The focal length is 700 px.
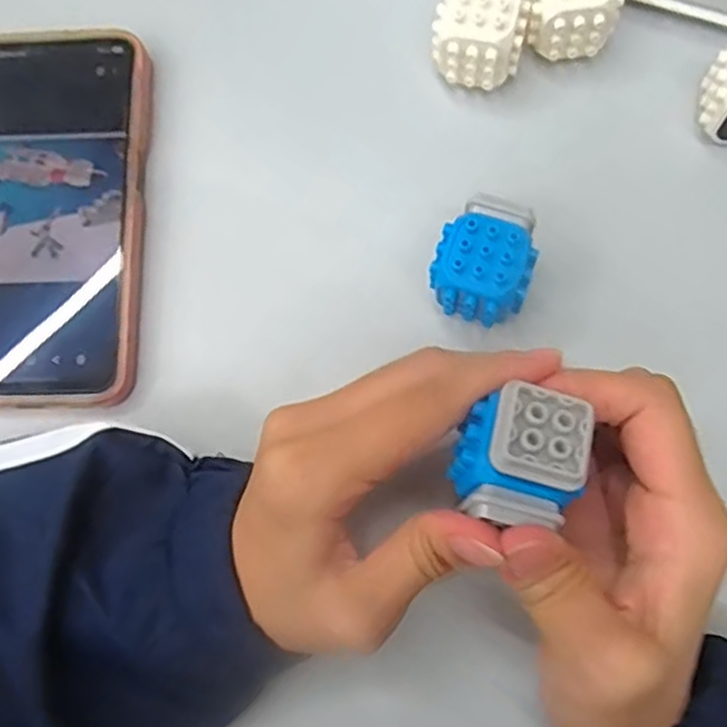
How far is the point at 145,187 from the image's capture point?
1.077ft

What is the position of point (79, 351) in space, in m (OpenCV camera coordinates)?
(-0.118, -0.004, 0.302)

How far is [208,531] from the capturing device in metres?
0.235

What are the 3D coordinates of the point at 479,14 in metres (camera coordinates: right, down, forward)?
(0.047, -0.137, 0.295)

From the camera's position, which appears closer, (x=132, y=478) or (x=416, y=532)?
(x=416, y=532)

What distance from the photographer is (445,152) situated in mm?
323

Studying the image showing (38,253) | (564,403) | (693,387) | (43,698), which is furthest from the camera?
(38,253)

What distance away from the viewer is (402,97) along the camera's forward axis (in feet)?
1.078

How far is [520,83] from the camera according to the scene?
0.323 metres

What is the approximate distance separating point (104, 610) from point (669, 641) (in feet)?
0.584

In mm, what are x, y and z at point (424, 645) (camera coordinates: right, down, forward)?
(23, 108, 258)

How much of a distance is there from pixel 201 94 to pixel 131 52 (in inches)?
1.29

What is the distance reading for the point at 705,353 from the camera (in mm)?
290

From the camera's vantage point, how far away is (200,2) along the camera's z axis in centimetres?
36.0

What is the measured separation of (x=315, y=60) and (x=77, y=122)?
0.109m

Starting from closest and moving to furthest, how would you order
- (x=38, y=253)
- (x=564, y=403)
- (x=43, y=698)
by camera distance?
(x=564, y=403)
(x=43, y=698)
(x=38, y=253)

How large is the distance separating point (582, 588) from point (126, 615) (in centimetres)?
14.8

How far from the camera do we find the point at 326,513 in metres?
0.198

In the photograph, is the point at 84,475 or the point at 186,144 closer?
the point at 84,475

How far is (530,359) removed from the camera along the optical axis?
0.213 metres

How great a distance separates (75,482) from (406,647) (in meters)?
0.135

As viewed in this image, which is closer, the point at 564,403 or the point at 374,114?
the point at 564,403

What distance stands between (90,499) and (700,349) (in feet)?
0.808
